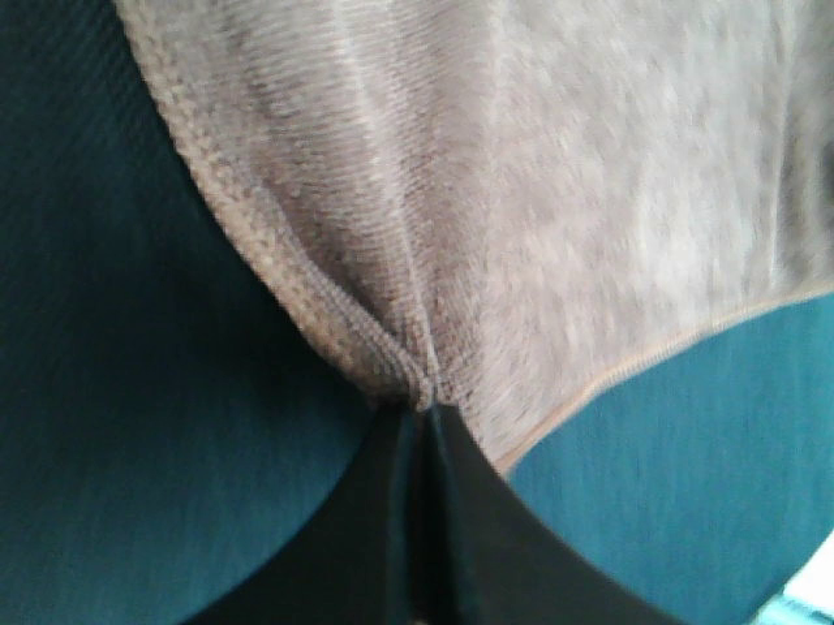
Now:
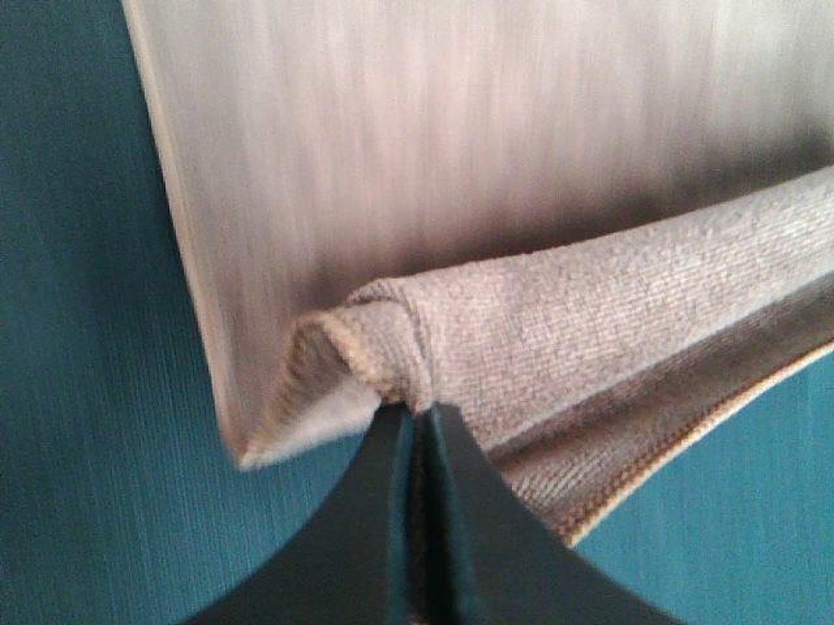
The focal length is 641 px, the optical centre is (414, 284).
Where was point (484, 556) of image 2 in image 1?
on the gripper
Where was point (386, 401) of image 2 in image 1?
on the gripper
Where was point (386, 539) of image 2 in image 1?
on the gripper
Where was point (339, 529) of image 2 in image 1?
on the gripper
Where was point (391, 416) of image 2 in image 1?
on the gripper
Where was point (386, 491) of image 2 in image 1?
on the gripper
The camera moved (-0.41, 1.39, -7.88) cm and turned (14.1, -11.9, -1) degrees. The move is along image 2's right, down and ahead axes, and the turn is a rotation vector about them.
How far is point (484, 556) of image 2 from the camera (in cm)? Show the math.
Match in image 1: it moves with the camera, so can't triangulate
Depth by eye ≈ 7.1 cm
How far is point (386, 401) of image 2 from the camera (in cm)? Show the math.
Match in image 1: it moves with the camera, so can't triangulate
Depth by eye ≈ 11.7 cm
